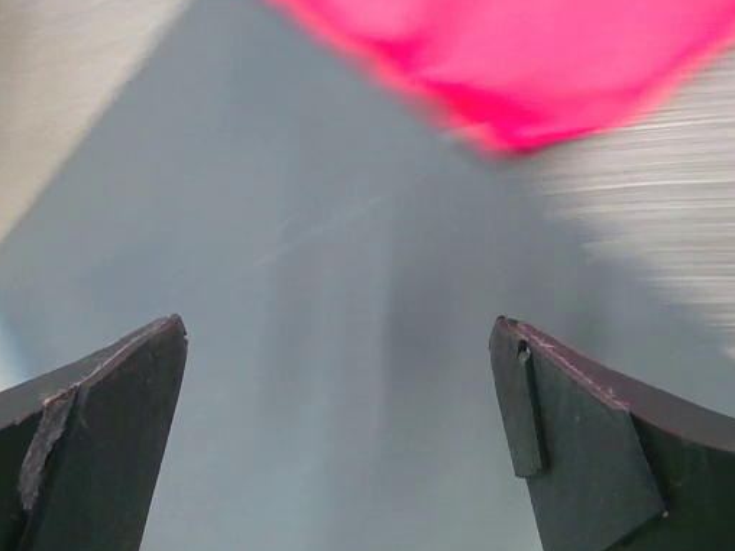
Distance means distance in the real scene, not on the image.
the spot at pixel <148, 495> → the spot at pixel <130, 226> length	24.6 centimeters.
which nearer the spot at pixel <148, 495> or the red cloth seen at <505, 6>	The spot at pixel <148, 495>.
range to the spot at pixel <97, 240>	34.4 centimeters.
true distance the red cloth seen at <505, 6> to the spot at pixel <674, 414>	27.0 centimeters.
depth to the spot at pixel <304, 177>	29.4 centimeters.
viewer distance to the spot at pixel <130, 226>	33.6 centimeters.
